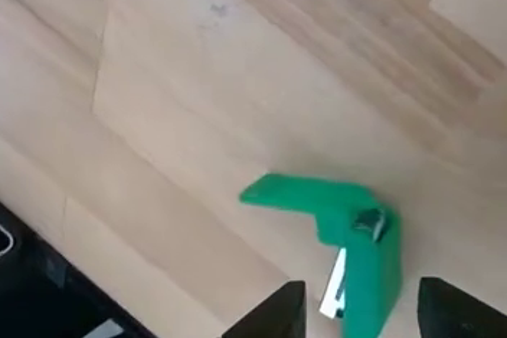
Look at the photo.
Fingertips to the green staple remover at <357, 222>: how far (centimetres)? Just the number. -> 1.9
